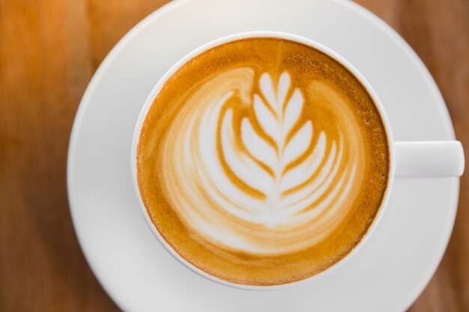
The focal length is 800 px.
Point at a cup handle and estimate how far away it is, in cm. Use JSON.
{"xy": [429, 158], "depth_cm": 29.1}
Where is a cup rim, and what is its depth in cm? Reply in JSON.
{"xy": [303, 42], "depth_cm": 29.6}
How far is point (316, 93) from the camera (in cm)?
30.0
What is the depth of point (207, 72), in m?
0.301
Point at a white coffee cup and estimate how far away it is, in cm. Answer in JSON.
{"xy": [398, 153], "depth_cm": 29.7}
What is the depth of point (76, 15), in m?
0.350
